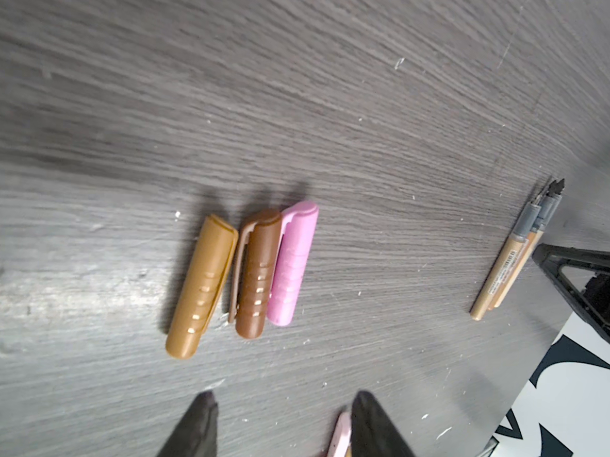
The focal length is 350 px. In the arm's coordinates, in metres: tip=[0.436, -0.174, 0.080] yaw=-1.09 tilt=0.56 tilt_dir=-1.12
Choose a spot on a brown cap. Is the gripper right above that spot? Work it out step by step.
Brown cap: at (219, 236)
Going straight down, the gripper lands at: (204, 297)
Error right in the image ~ 0.008 m
Error up in the image ~ 0.024 m
Image right, in the arm's axes = (cos(yaw), sin(yaw)) = (cos(-1.09), sin(-1.09)) = (0.462, -0.887)
Image up, in the arm's axes = (-sin(yaw), cos(yaw)) = (0.887, 0.462)
Move = error right * image right + error up * image up = 0.008 * (0.462, -0.887) + 0.024 * (0.887, 0.462) = (0.025, 0.004) m
Goal = tip + move = (0.436, -0.174) + (0.025, 0.004) = (0.461, -0.170) m
Length of the move = sqrt(0.025**2 + 0.004**2) = 0.025 m
Lined up (within 0.02 m)? 0.025 >= 0.02, so no
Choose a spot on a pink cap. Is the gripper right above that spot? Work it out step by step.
Pink cap: at (301, 214)
Going straight down, the gripper lands at: (204, 297)
Error right in the image ~ 0.046 m
Error up in the image ~ 0.021 m
Image right, in the arm's axes = (cos(yaw), sin(yaw)) = (cos(-1.09), sin(-1.09)) = (0.462, -0.887)
Image up, in the arm's axes = (-sin(yaw), cos(yaw)) = (0.887, 0.462)
Move = error right * image right + error up * image up = 0.046 * (0.462, -0.887) + 0.021 * (0.887, 0.462) = (0.040, -0.031) m
Goal = tip + move = (0.436, -0.174) + (0.040, -0.031) = (0.476, -0.205) m
Length of the move = sqrt(0.040**2 + (-0.031)**2) = 0.051 m
Lined up (within 0.02 m)? 0.051 >= 0.02, so no
